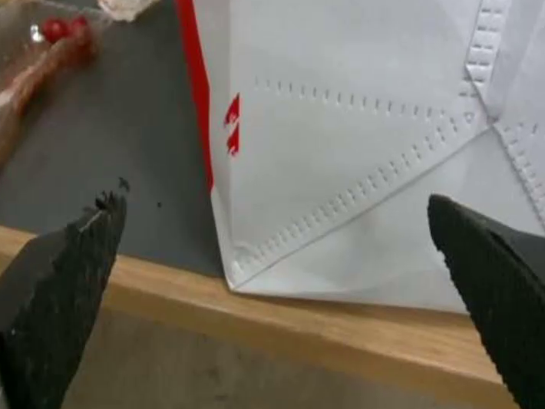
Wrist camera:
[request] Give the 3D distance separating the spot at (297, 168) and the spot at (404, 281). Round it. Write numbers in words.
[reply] seven centimetres
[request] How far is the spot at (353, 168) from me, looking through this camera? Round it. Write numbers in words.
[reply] seventeen centimetres
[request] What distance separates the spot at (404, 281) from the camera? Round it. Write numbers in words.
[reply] twenty centimetres
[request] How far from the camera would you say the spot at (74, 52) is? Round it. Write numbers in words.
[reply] thirty-three centimetres
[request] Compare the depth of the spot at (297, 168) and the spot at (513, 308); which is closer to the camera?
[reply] the spot at (513, 308)
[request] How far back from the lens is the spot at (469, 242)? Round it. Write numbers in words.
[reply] eleven centimetres
